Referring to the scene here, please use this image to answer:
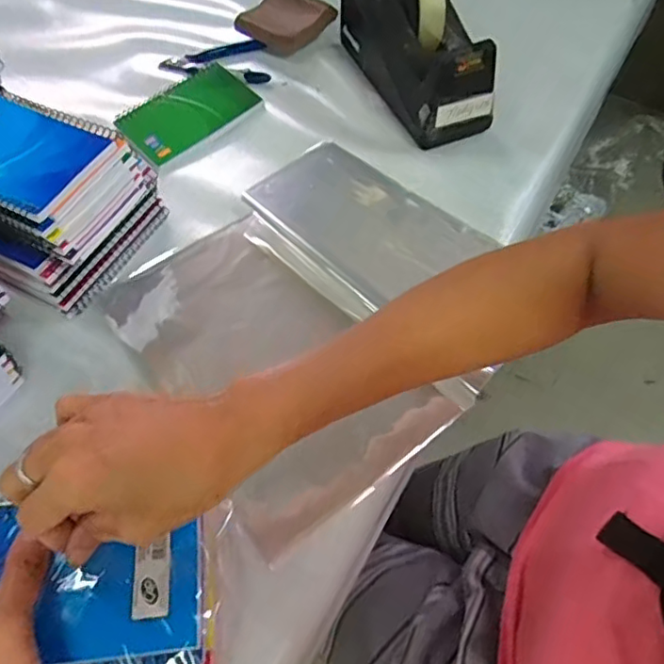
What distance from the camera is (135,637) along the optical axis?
29.8 cm

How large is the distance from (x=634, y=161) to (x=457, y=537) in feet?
4.25

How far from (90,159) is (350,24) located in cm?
35.4

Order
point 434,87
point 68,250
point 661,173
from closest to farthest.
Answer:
point 68,250
point 434,87
point 661,173

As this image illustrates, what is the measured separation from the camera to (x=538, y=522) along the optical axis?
46.4 cm

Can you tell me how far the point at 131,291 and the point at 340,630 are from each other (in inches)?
13.71

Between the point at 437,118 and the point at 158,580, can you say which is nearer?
the point at 158,580

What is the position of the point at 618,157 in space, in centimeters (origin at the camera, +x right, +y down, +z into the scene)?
(71.9, -43.9, 148.7)

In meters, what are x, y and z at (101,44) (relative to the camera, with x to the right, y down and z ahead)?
(-0.275, -0.342, 0.682)

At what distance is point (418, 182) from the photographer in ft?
1.75

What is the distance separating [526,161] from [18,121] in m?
0.44

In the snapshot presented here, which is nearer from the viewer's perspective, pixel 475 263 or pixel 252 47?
pixel 475 263

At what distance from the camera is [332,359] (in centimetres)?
29.1

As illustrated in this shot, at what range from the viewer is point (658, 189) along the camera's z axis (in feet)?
5.35

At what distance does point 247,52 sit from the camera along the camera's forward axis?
651mm

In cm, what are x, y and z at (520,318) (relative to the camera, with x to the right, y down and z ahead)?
(10.2, -0.8, 32.3)

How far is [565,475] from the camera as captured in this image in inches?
19.46

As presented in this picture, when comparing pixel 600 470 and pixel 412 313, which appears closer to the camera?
pixel 412 313

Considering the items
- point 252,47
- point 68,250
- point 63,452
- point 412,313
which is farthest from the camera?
point 252,47

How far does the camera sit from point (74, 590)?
1.022 ft

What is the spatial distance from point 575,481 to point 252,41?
1.821ft

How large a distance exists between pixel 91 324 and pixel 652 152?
1.49m

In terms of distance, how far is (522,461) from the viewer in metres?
0.53
